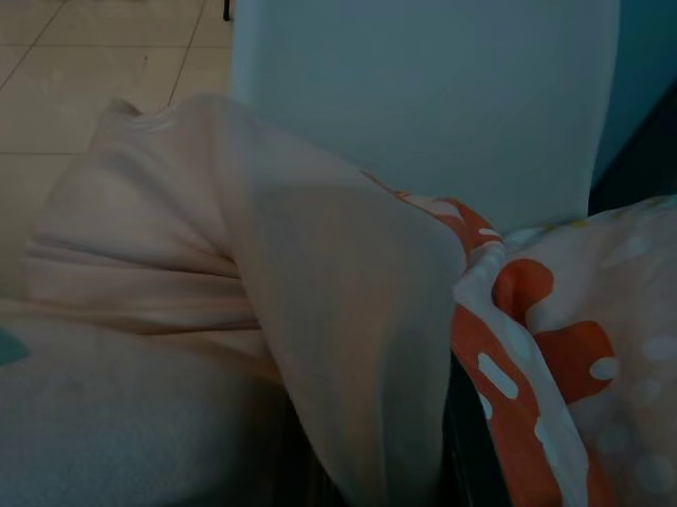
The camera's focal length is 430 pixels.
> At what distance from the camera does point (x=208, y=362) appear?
0.078 metres.
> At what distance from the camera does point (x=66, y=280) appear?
0.103 metres.
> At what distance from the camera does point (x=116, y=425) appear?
0.068 metres.
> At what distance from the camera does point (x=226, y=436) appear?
0.071 metres.
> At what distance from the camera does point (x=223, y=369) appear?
0.076 metres.
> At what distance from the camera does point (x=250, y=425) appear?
0.071 metres.
